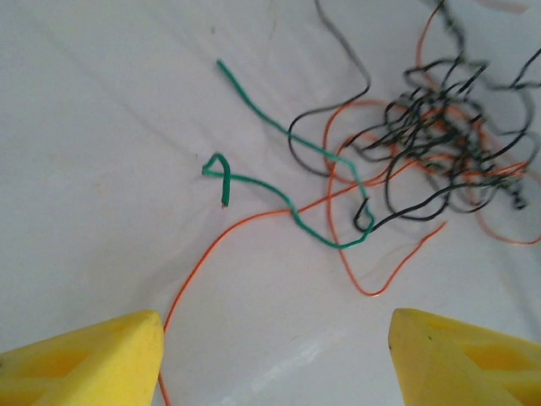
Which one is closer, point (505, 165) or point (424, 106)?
point (424, 106)

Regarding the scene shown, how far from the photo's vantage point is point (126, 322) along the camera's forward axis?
0.083 meters

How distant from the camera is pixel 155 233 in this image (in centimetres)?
16.3

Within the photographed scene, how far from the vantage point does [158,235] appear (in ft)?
0.535

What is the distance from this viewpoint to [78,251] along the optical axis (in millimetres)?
148

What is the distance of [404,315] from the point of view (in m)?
0.085

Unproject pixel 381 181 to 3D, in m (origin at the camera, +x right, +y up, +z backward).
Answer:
(0.074, 0.014, -0.223)

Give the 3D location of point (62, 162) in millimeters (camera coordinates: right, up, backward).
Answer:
(-96, 18, -151)

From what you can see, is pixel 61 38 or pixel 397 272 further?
pixel 397 272

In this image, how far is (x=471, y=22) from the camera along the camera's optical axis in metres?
0.293

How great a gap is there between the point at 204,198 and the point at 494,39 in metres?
0.312

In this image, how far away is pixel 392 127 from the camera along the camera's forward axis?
23.3 centimetres

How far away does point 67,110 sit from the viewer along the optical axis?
0.155 m

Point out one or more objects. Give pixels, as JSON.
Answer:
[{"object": "green cable", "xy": [292, 206]}]

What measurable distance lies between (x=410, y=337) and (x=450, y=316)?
0.593 feet

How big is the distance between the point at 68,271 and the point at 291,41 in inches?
7.11

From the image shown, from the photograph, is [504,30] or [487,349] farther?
[504,30]

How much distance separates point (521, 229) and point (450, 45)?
16.6 cm
